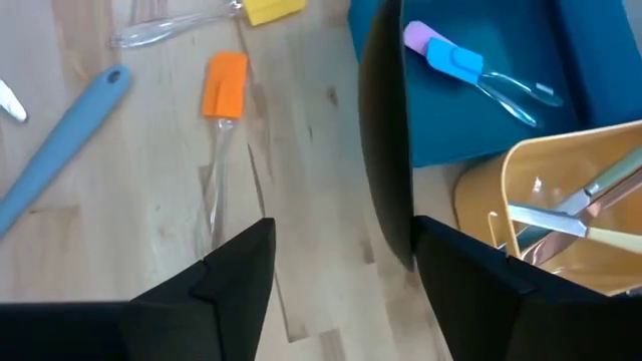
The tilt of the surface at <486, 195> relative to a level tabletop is 83°.
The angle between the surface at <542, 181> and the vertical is 87°.
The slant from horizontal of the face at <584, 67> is 88°.
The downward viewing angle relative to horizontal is 75°.
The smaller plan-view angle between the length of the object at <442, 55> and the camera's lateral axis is 17°.
